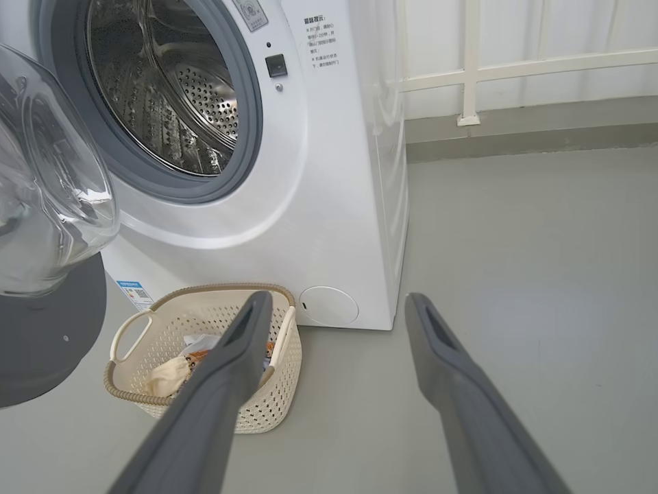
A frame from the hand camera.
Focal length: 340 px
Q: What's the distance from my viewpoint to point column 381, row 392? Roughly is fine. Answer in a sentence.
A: I'd say 511 mm.
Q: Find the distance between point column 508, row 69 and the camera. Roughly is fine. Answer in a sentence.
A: Point column 508, row 69 sits about 972 mm away.
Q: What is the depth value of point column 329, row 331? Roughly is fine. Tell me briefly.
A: 626 mm.
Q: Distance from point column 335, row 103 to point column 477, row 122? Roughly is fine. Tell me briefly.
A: ~885 mm
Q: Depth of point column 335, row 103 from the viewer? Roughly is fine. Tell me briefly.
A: Approximately 357 mm.
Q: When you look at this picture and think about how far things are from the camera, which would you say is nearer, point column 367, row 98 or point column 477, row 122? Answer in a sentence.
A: Pretty sure it's point column 367, row 98.
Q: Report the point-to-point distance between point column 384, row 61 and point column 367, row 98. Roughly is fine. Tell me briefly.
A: 141 mm
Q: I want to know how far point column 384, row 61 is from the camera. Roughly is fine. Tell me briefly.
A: Depth: 465 mm.
